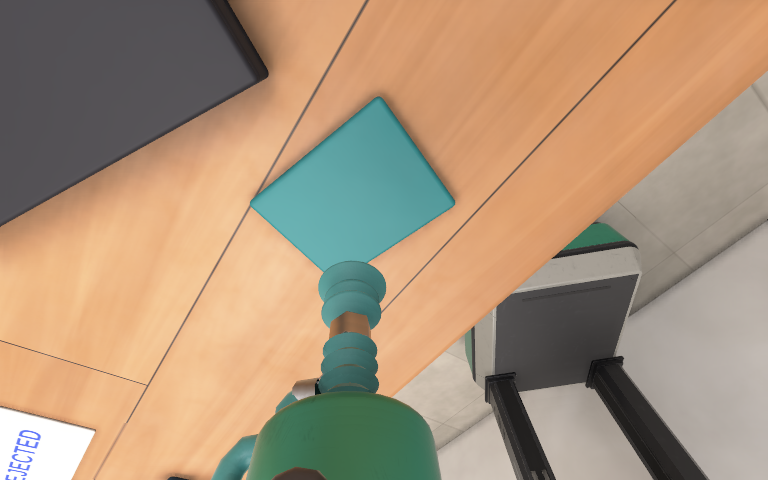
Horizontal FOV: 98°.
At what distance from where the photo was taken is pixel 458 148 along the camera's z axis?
0.636 ft

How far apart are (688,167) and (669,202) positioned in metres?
0.118

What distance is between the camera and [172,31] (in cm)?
13.5

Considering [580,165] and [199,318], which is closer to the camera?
[580,165]

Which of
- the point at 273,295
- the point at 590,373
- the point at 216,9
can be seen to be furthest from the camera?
the point at 590,373

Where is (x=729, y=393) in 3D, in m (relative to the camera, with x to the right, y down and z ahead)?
(1.043, 0.463, 1.010)

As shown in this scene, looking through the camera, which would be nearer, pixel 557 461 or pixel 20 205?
pixel 20 205

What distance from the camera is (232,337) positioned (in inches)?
10.40

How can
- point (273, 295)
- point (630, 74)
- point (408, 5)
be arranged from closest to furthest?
point (408, 5) → point (630, 74) → point (273, 295)

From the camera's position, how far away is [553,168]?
20.4 cm

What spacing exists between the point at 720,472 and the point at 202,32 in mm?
1507

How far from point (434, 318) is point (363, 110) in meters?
0.167

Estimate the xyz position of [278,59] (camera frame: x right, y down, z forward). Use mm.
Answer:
(-52, -89, 165)

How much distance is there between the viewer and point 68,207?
20.0 cm

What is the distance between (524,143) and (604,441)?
1473mm

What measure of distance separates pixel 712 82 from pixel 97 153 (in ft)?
1.047

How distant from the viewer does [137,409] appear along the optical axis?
1.003ft

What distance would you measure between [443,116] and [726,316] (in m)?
1.464

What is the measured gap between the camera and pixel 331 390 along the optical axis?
8.0 centimetres

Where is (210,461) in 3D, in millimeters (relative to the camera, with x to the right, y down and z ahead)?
(-187, 239, 361)

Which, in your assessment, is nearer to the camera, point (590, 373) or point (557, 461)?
point (590, 373)

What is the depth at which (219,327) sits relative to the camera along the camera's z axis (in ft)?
0.846

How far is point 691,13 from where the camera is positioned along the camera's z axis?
165mm
